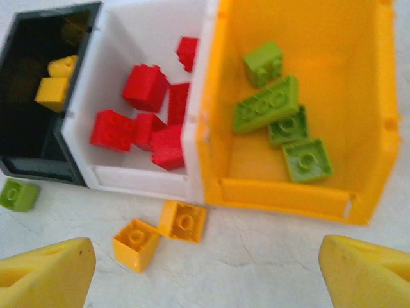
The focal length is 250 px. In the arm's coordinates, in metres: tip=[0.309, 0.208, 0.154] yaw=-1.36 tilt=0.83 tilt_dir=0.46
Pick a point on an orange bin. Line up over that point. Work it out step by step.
Orange bin: at (378, 115)
Spot straight below the gripper: (248, 245)
Offset right in the picture ≈ 0.091 m
Offset up in the picture ≈ 0.073 m
Picture right, in the arm's axes = (cos(yaw), sin(yaw)) = (cos(-1.36), sin(-1.36)) = (0.209, -0.978)
Picture up, in the arm's axes = (-sin(yaw), cos(yaw)) = (0.978, 0.209)
Move = offset right * picture right + offset up * picture up = 0.091 * (0.209, -0.978) + 0.073 * (0.978, 0.209) = (0.090, -0.074) m
Goal = tip + move = (0.309, 0.208) + (0.090, -0.074) = (0.399, 0.134) m
Distance to move = sqrt(0.090^2 + (-0.074)^2) = 0.117 m
Already lined up (within 0.02 m)? 0.117 >= 0.02, so no
